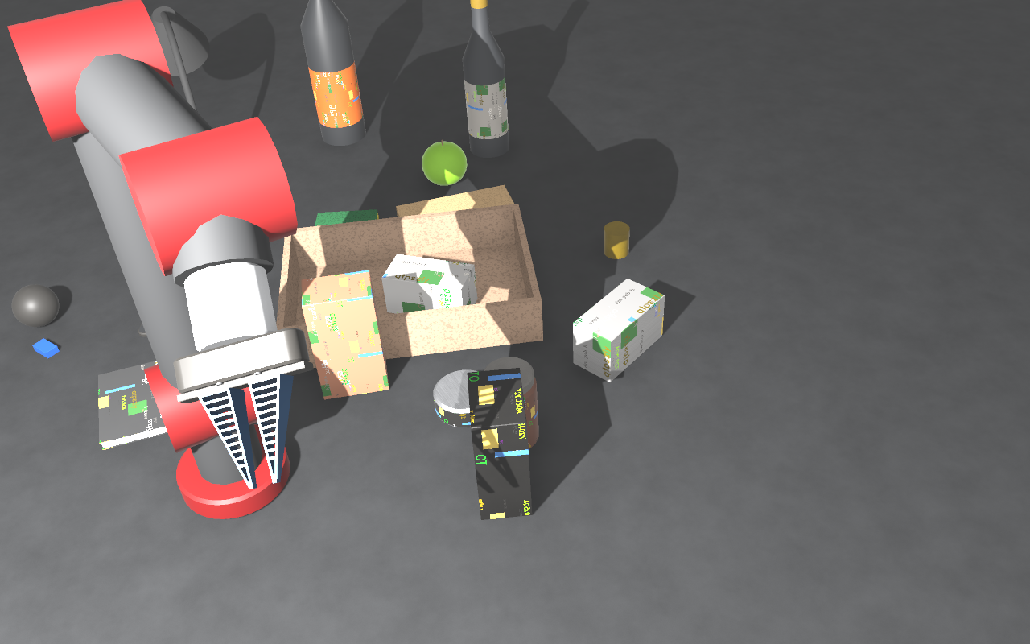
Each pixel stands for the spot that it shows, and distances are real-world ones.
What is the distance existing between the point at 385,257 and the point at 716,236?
55.5 centimetres

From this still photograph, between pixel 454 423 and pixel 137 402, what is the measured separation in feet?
1.484

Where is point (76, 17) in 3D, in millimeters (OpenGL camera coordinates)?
(-389, 270, -866)

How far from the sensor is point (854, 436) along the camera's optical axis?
127.5 cm

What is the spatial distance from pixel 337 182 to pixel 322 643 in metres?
0.976

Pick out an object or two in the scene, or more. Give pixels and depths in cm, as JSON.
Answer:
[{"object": "cylinder", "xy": [616, 240], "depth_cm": 157.5}, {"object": "ball", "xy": [35, 305], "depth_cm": 149.3}]

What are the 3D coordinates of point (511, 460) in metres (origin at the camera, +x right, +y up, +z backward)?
(-0.004, -0.161, -1.135)

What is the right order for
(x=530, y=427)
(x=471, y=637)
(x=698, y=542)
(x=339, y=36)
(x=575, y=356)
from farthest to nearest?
1. (x=339, y=36)
2. (x=575, y=356)
3. (x=530, y=427)
4. (x=698, y=542)
5. (x=471, y=637)

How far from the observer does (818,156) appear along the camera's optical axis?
1.813 metres

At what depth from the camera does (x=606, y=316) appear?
1.366 meters

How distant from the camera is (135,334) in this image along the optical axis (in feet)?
4.952

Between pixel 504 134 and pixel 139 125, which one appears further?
pixel 504 134

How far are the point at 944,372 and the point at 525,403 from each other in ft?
1.967

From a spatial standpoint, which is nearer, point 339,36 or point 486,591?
point 486,591

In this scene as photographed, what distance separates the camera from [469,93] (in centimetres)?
179.6

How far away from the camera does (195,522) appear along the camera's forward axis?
1219 millimetres

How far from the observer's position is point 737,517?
3.883 ft

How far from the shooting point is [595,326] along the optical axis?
1.351 m
